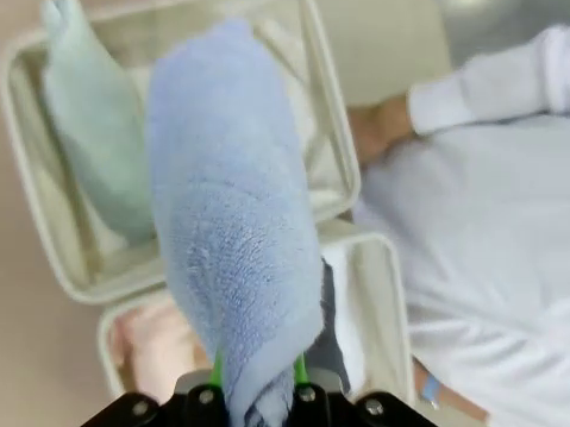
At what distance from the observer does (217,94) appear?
0.142 m

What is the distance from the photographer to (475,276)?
0.393 meters

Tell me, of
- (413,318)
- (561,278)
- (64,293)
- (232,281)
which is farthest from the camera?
(413,318)

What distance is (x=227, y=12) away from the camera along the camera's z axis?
1.225 ft

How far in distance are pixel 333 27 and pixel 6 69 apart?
1.343 meters

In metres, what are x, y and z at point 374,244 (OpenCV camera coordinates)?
(0.086, 0.030, 0.410)

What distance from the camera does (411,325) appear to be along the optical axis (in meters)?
0.481

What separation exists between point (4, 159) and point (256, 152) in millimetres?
387

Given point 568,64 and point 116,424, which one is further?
point 568,64

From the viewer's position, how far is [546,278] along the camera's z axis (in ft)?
1.051

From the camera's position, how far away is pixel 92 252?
1.389ft

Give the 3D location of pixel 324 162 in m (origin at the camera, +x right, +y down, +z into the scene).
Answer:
(0.040, -0.052, 0.437)

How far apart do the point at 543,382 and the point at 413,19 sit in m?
1.556

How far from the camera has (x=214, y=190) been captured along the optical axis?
127 mm

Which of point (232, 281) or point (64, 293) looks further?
point (64, 293)

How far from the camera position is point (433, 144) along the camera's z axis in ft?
1.551

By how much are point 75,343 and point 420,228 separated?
1.337 feet

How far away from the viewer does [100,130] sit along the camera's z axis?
31.3 cm

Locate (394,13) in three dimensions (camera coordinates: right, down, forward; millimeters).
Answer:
(429, -771, 1516)

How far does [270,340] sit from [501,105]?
15.78 inches

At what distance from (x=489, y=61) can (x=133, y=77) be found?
1.247 feet

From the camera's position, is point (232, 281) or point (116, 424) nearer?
point (116, 424)

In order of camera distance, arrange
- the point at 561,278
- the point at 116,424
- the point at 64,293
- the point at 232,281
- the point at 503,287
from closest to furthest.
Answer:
the point at 116,424 < the point at 232,281 < the point at 561,278 < the point at 503,287 < the point at 64,293
